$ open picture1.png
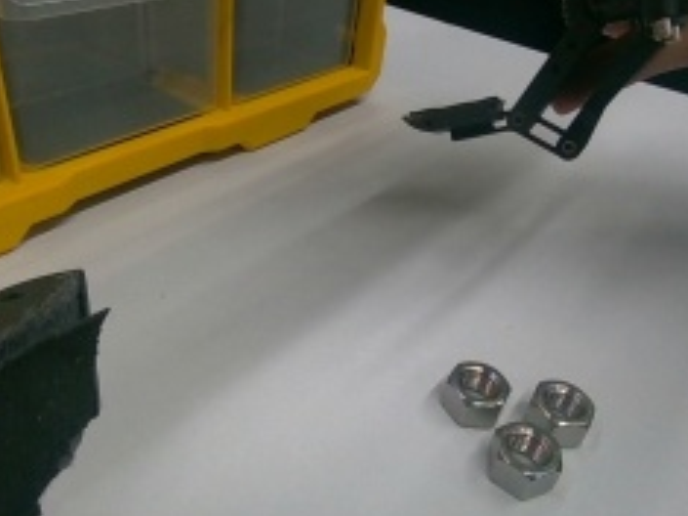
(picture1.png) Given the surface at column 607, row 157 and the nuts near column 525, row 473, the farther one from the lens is the surface at column 607, row 157.
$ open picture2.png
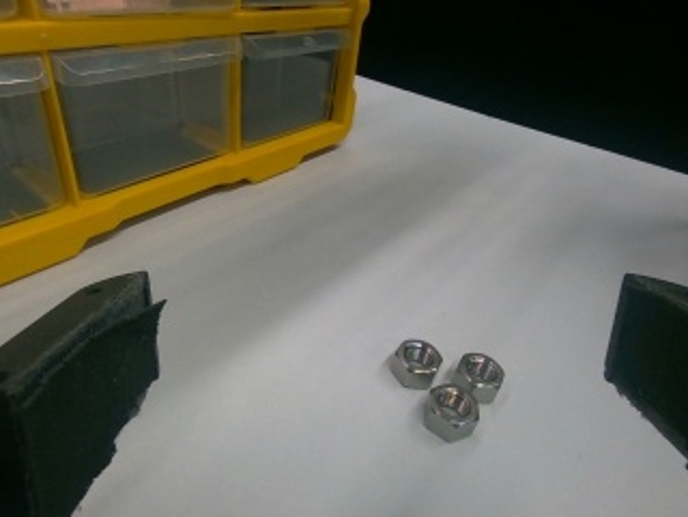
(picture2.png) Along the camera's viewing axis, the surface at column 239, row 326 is 9.4 inches out.
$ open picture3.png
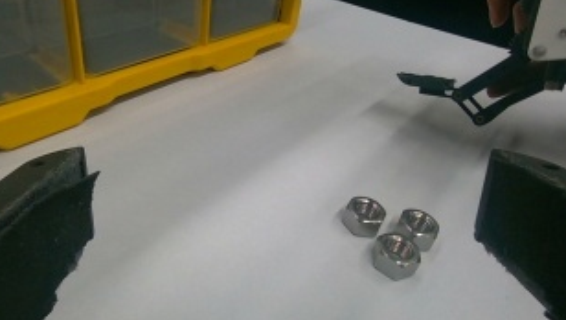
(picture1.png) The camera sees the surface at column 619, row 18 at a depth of 8.6 inches.
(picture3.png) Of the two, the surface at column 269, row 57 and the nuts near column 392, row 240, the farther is the surface at column 269, row 57.
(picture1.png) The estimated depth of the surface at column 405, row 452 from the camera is 8.4 inches.
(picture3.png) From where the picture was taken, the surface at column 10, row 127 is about 8.9 inches away.
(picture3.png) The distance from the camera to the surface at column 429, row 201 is 10.7 inches.
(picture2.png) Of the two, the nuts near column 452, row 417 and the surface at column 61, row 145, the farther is the surface at column 61, row 145.
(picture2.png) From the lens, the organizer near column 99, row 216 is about 10.5 inches away.
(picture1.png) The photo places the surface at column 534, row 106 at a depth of 9.9 inches.
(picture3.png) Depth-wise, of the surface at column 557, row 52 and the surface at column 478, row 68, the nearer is the surface at column 557, row 52.
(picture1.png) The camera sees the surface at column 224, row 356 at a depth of 9.3 inches.
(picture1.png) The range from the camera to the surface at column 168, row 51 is 12.0 inches.
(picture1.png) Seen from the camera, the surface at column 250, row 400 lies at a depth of 8.7 inches.
